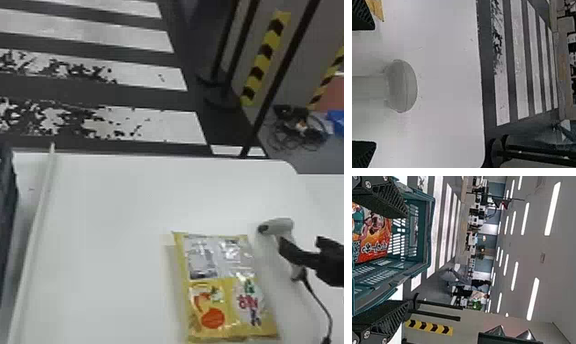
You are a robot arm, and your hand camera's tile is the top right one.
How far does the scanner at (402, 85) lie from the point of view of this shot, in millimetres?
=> Roughly 204 mm from the viewpoint.
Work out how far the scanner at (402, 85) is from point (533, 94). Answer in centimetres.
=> Roughly 375.3 cm.
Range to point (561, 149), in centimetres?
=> Roughly 568.6 cm.
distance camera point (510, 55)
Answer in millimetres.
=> Estimated at 2868 mm.
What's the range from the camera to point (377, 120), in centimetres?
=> Estimated at 25.9 cm.
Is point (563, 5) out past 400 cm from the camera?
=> yes
